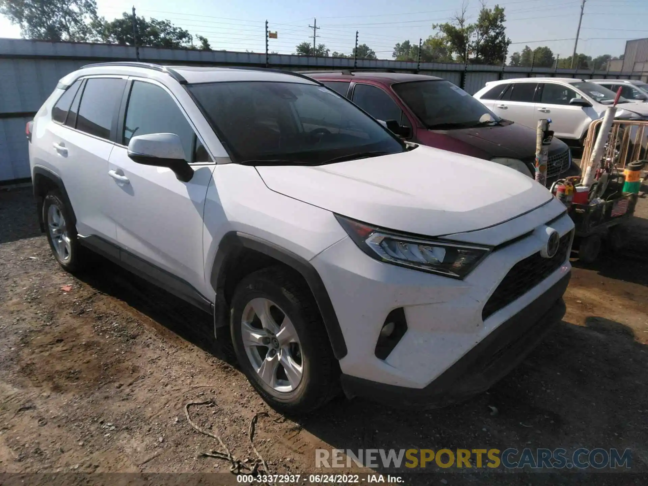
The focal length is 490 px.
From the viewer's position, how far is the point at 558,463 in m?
2.45

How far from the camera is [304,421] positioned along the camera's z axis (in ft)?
8.96

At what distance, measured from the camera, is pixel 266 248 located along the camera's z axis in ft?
7.97

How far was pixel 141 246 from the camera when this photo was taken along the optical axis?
337cm

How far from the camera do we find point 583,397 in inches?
115

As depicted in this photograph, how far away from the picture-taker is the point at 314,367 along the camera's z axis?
7.85 feet

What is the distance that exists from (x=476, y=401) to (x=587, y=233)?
8.31 ft

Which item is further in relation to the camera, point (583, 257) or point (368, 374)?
point (583, 257)

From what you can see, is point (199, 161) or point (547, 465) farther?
point (199, 161)

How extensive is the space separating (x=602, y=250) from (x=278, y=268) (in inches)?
174

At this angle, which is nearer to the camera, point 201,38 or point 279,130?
point 279,130

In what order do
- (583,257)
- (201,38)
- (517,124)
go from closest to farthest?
(583,257), (517,124), (201,38)

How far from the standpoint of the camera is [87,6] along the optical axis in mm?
60656

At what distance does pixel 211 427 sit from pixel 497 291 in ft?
5.54

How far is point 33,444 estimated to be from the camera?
2.57m

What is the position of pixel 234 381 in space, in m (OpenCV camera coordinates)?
(-0.57, 0.88, 3.09)

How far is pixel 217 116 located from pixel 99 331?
193cm

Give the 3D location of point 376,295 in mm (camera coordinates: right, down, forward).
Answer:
(228, 228, 2098)

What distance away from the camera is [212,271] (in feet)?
9.12

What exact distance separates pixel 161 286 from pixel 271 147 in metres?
1.24

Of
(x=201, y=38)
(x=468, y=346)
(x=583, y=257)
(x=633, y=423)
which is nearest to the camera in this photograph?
(x=468, y=346)

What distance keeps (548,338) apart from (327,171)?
2141 millimetres

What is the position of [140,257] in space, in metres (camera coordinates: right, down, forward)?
(-1.29, 0.10, 3.43)
